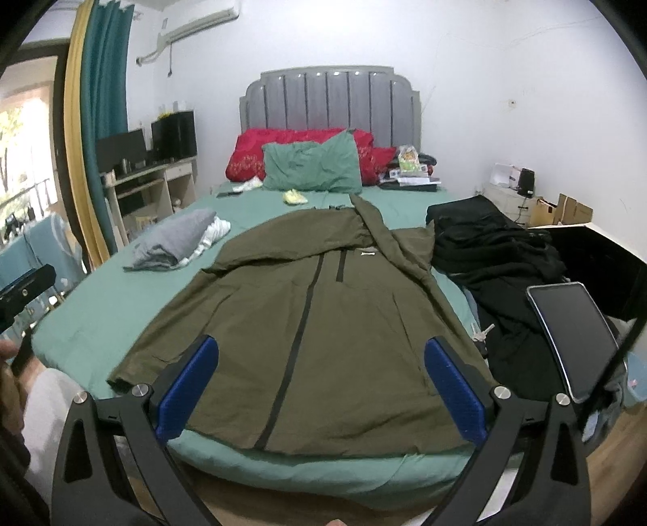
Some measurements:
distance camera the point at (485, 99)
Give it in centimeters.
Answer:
142.2
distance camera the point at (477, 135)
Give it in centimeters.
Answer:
162.0
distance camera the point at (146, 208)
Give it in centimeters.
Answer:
166.3
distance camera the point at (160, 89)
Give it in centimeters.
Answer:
156.1
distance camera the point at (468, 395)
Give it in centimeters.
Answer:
6.8
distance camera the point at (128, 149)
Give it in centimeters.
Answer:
138.8
